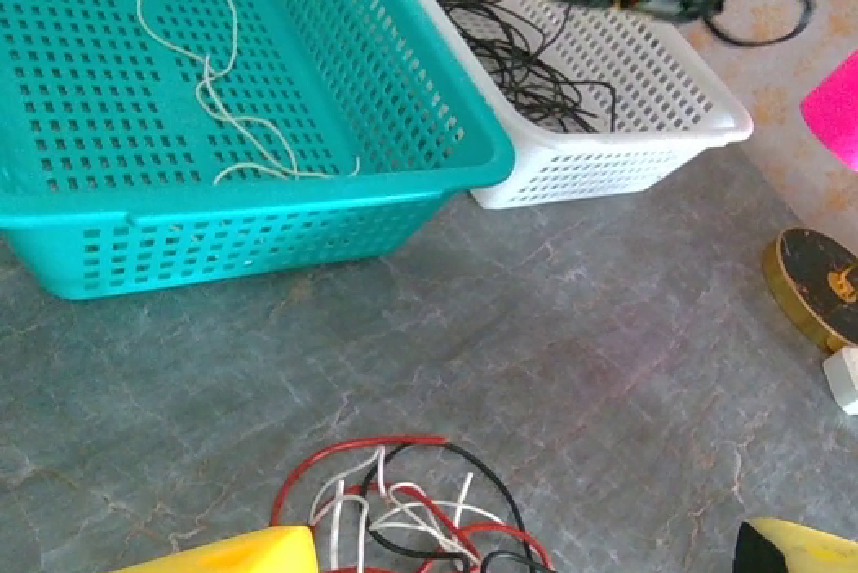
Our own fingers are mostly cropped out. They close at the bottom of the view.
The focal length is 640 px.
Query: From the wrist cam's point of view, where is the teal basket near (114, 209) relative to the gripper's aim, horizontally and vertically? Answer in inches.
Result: 5.9 to the left; 0.2 up
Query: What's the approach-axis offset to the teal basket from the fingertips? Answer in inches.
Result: 6.2
